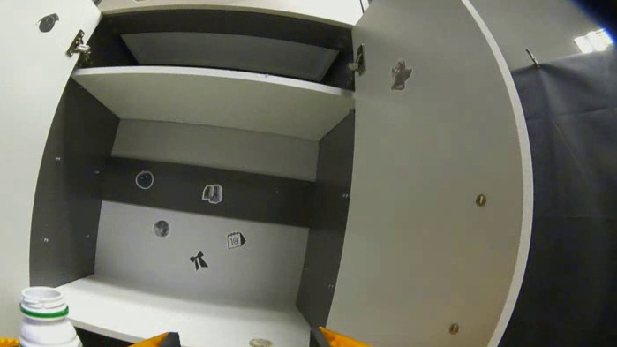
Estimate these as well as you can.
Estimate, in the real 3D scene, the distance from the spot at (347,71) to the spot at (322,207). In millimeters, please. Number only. 292
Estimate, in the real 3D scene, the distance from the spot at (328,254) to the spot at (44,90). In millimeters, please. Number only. 551
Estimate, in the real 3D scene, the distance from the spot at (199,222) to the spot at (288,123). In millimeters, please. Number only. 305
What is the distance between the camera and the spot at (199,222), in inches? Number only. 22.2
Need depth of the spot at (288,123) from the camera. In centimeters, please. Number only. 56.1
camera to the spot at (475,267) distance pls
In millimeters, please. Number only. 153
